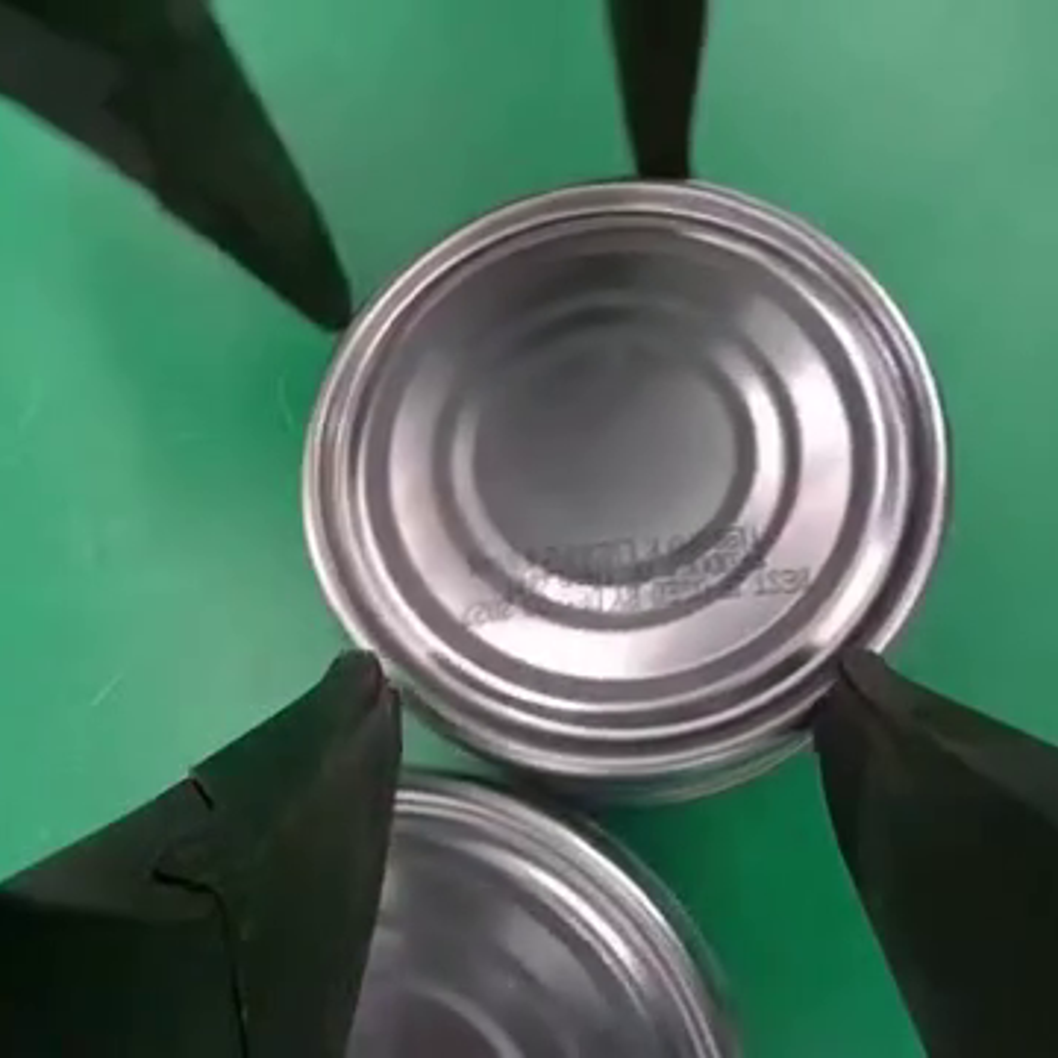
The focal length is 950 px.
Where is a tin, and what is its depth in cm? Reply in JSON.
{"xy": [630, 430], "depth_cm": 11.3}
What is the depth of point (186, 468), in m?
0.163
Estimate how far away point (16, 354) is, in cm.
17.4
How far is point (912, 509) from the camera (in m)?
0.107
